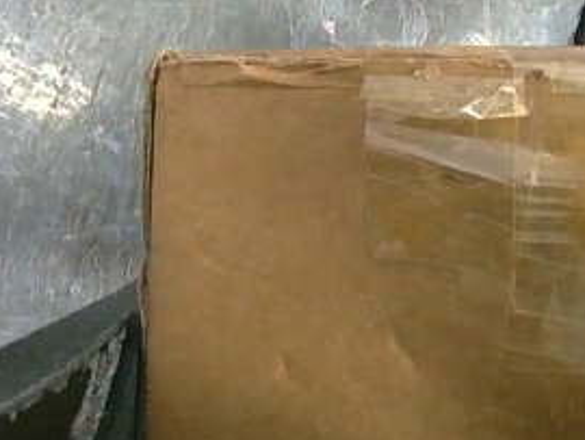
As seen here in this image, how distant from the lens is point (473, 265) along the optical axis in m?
0.09

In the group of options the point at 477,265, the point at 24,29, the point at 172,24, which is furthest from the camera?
the point at 172,24

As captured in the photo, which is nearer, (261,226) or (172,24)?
(261,226)

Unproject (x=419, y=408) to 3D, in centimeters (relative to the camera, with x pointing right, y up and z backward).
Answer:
(1.4, -2.1, -9.5)

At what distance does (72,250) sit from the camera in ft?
0.88

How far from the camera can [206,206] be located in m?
0.10

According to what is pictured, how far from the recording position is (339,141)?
0.10m

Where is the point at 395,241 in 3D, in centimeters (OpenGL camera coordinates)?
(1.1, -0.2, -9.4)

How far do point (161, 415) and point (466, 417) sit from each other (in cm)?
3.4

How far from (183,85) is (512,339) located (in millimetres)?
47

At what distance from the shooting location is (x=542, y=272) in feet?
0.30

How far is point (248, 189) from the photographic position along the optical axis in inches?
3.87

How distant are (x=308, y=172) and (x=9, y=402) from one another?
0.04m

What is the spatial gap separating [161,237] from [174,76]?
1.8 centimetres

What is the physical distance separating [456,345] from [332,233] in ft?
0.06

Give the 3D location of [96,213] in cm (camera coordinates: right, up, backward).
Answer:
(-5.7, 0.3, -27.1)

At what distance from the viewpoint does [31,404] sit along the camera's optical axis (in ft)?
0.28

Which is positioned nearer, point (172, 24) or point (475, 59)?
point (475, 59)

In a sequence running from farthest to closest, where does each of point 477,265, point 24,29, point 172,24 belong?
point 172,24 > point 24,29 > point 477,265

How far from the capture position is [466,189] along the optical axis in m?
0.09

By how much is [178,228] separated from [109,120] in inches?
7.12

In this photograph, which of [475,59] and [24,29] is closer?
[475,59]

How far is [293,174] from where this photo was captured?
9.7 centimetres
